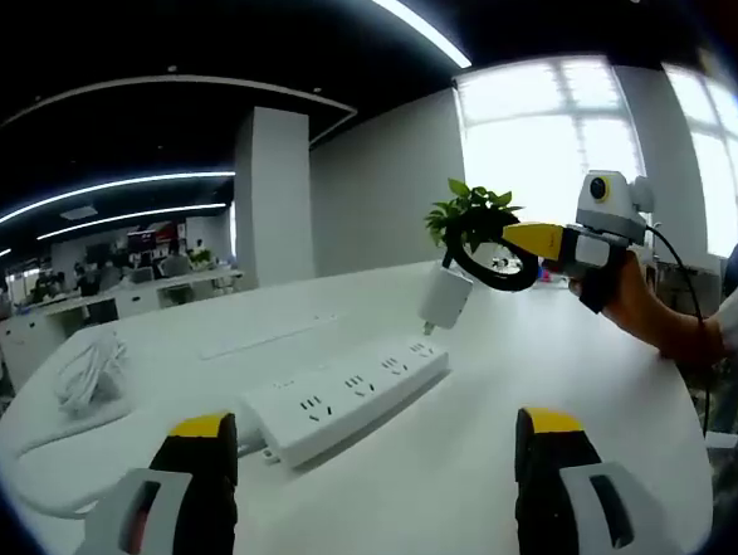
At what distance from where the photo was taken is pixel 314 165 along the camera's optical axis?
3691 mm

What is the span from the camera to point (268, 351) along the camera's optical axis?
0.355 metres

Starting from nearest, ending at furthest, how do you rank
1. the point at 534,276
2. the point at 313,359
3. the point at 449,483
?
the point at 449,483
the point at 534,276
the point at 313,359

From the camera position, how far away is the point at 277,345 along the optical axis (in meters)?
0.377

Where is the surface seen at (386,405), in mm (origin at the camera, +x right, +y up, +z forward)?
(15, -106, 202)

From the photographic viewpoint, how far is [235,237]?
9.310ft

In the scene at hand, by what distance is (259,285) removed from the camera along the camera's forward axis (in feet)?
8.350

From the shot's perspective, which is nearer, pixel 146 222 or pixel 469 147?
pixel 469 147

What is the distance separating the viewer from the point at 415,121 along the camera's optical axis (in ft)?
8.106

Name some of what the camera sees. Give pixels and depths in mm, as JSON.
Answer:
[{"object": "charger", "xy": [446, 301], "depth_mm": 212}, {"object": "power strip", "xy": [345, 400], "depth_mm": 187}]

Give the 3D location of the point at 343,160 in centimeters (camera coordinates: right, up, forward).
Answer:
(-33.0, 154.6, 327.0)

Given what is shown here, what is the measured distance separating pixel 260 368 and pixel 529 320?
437mm

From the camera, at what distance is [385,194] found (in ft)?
9.469

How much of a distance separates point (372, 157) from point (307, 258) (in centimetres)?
140.8

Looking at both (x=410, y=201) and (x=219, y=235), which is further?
(x=219, y=235)

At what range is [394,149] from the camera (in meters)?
2.706

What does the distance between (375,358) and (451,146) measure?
2.548m

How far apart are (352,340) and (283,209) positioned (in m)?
2.575
